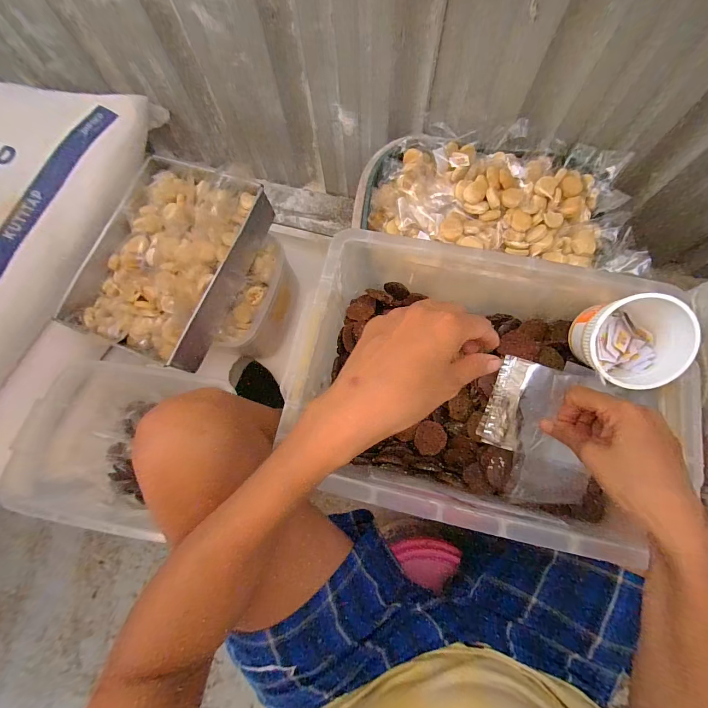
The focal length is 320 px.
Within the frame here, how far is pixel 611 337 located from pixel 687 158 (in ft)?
1.235

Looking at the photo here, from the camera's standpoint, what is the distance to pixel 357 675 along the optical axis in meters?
0.317

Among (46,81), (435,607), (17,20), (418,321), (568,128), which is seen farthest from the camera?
(46,81)

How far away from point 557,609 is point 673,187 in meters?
0.663

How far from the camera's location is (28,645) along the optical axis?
711 mm

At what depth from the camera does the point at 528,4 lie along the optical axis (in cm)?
39.4

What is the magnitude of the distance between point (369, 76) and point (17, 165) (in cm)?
62.5

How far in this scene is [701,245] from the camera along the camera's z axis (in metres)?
0.593

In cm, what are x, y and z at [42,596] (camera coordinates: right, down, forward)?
(-71.4, 55.8, 73.6)

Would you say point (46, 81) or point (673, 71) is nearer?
point (673, 71)

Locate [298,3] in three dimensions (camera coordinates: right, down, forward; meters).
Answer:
(-0.079, -0.496, 0.468)

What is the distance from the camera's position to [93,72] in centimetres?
67.4

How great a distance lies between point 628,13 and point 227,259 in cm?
59.0

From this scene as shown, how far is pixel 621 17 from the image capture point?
1.243 ft

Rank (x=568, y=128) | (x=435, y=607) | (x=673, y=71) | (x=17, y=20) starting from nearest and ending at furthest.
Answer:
(x=435, y=607)
(x=673, y=71)
(x=568, y=128)
(x=17, y=20)

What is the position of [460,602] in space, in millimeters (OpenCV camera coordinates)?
(132, 307, 389)

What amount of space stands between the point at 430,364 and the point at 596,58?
521 millimetres

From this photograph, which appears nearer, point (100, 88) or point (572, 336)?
point (572, 336)

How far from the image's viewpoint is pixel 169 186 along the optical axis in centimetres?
58.1

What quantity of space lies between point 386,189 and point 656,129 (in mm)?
391

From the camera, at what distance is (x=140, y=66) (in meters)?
0.625

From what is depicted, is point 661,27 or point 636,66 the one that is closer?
point 661,27

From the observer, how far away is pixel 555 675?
33.2 centimetres
